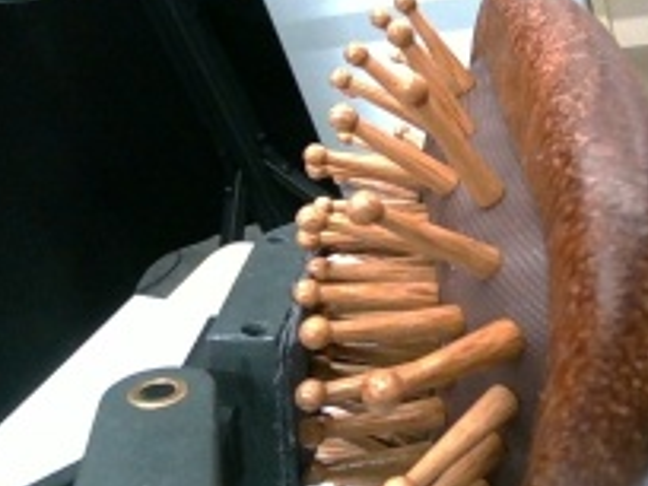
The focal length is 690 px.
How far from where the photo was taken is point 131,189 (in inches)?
59.48

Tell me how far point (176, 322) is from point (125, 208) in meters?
1.038

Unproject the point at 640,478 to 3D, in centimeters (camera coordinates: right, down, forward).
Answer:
(2.9, 2.2, 6.1)

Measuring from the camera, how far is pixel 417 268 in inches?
3.65

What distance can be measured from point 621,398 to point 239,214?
1575 millimetres

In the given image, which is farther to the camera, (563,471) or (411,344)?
(411,344)

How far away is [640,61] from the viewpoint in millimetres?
1399

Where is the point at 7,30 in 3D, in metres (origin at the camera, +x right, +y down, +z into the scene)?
(-0.566, -0.386, 1.301)

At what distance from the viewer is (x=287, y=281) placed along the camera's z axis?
92 mm

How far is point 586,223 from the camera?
2.45 inches

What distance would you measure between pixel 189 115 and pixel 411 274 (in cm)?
153.8

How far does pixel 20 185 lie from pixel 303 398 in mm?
1390

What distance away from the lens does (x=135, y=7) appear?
1.440 metres

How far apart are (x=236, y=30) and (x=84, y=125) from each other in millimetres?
356

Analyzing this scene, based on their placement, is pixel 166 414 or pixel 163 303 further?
pixel 163 303

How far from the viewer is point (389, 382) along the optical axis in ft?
0.247

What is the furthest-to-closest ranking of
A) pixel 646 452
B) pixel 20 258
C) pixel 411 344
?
pixel 20 258 > pixel 411 344 > pixel 646 452

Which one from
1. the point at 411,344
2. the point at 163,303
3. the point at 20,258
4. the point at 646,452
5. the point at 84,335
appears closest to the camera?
the point at 646,452

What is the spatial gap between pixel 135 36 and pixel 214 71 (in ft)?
0.591

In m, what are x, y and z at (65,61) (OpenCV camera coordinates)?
(-0.492, -0.349, 1.375)

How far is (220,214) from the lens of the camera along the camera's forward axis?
1.677 meters

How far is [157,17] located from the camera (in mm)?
1392

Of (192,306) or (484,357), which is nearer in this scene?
(484,357)
